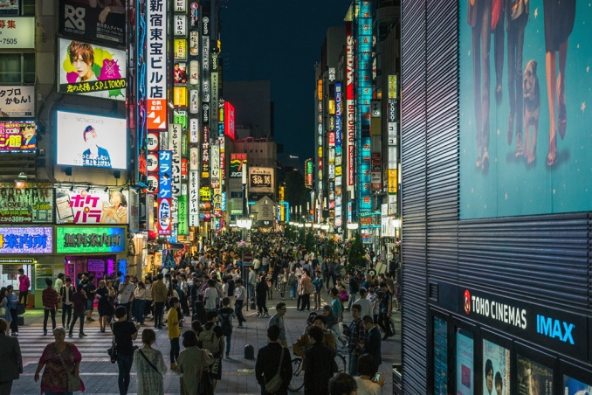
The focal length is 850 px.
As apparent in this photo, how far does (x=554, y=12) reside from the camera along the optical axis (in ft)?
20.7

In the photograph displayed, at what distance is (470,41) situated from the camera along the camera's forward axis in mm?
8957

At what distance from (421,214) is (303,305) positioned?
20753 millimetres

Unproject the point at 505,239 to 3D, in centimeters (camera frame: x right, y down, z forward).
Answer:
(186, 38, 764)

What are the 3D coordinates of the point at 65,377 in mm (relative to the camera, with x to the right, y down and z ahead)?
(-3536, 2759, 12933)

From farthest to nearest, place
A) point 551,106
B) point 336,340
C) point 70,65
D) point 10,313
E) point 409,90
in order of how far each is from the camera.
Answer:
point 70,65 → point 10,313 → point 336,340 → point 409,90 → point 551,106

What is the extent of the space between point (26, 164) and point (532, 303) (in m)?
33.2

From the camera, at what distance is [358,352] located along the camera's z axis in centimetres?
1526

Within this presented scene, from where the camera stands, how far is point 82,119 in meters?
37.9

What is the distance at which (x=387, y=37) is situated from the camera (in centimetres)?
6907

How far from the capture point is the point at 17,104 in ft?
120

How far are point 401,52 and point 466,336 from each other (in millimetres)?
6059

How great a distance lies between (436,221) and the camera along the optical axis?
10.8 m

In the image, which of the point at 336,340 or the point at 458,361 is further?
the point at 336,340

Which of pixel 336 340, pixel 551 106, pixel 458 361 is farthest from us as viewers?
pixel 336 340

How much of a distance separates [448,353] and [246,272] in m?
28.7

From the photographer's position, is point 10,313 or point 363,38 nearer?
point 10,313

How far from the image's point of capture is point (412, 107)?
41.6 ft

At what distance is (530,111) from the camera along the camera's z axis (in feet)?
22.7

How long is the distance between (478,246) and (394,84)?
1958 inches

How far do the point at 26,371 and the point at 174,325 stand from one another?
372 cm

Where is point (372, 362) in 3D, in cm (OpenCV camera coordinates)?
(83, 180, 933)

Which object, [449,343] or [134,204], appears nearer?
[449,343]
